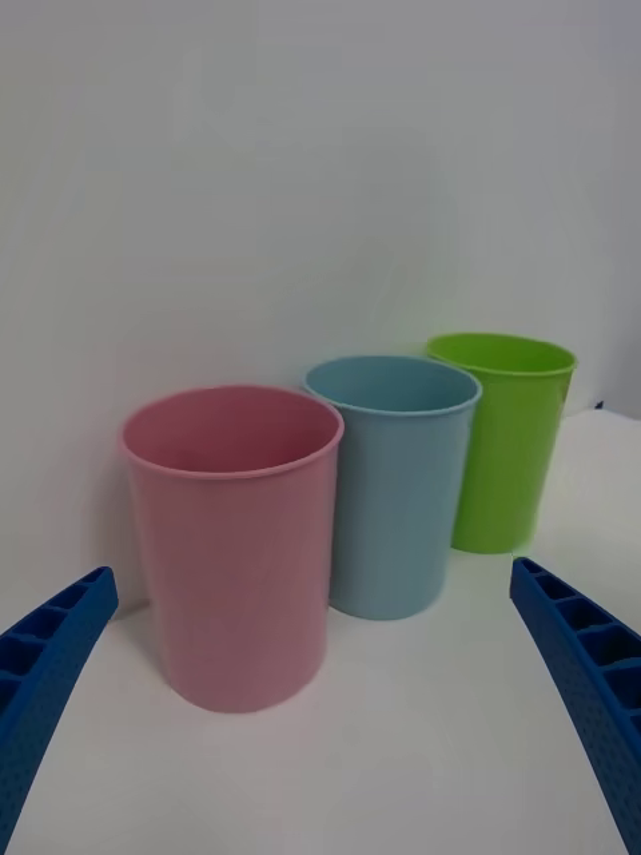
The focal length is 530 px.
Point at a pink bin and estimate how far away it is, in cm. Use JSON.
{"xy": [234, 547], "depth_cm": 34.8}
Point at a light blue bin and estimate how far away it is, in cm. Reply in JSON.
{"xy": [393, 488], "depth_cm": 44.7}
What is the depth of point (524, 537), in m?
0.614
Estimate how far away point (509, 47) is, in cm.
56.7
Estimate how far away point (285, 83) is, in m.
0.435
